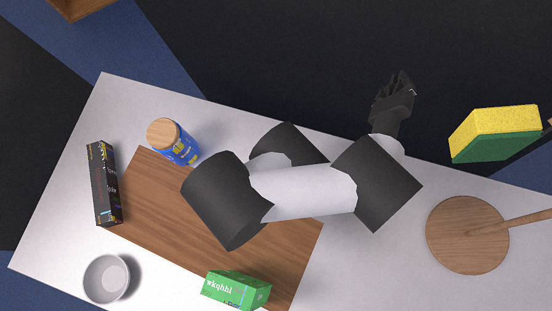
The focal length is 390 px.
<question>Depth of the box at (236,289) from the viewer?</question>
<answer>About 645 millimeters from the camera.</answer>
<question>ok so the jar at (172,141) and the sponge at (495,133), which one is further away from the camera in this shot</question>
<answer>The jar is the more distant one.</answer>
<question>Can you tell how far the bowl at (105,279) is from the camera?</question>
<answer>I'd say 856 millimeters.</answer>
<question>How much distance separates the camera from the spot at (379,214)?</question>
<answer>About 552 millimeters.</answer>
